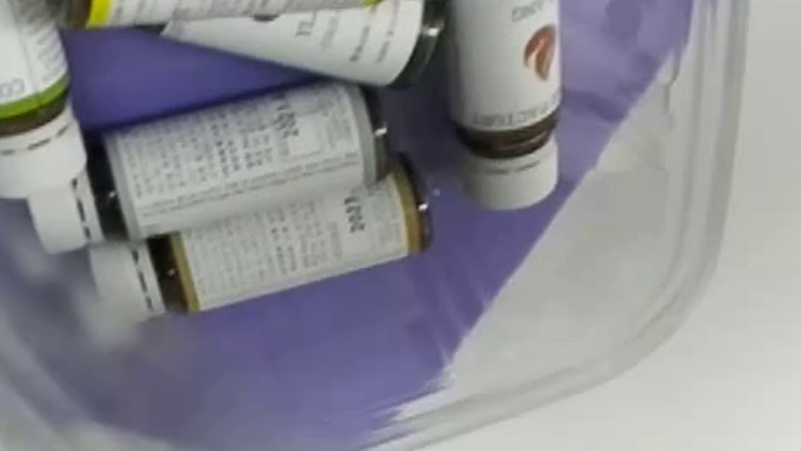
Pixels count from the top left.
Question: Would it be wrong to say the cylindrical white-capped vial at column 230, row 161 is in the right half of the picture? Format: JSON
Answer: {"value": "yes"}

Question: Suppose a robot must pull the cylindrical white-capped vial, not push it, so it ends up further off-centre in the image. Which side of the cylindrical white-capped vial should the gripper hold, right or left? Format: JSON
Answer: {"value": "left"}

